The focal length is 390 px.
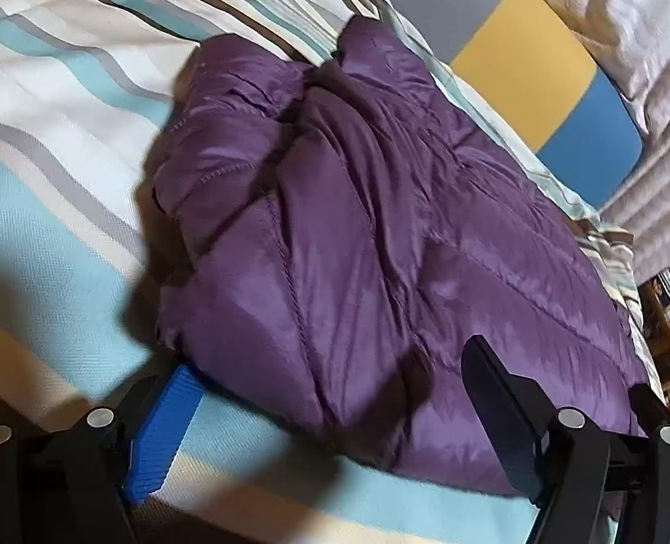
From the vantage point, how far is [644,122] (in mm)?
971

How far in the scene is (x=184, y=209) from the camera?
0.12 m

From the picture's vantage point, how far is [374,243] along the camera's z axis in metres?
0.14

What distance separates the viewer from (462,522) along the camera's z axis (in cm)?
14.2

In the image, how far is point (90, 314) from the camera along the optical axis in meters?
0.10

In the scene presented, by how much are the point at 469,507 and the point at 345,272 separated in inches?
5.05

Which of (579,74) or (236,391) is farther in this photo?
(579,74)

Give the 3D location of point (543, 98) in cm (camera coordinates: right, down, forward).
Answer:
(60.9, -49.1, 92.2)

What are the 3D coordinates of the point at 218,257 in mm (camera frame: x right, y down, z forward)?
(-31, -4, 101)

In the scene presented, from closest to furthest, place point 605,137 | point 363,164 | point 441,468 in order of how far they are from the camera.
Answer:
point 441,468, point 363,164, point 605,137

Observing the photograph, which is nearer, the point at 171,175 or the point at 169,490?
the point at 169,490

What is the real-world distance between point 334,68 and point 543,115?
101.6 centimetres

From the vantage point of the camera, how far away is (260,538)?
0.320 ft

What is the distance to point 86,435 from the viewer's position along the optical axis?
0.07 m

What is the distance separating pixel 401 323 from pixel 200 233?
0.07m

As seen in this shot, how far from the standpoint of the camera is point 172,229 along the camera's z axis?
140 mm

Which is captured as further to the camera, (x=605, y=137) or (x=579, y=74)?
(x=605, y=137)

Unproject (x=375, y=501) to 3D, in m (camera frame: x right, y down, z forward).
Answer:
(0.015, 0.087, 0.127)

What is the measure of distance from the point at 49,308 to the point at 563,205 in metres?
1.24

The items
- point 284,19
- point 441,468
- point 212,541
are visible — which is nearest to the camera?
point 212,541

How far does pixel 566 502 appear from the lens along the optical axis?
1.96 inches

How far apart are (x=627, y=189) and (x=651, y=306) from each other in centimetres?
67.9

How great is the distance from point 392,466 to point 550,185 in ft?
3.71
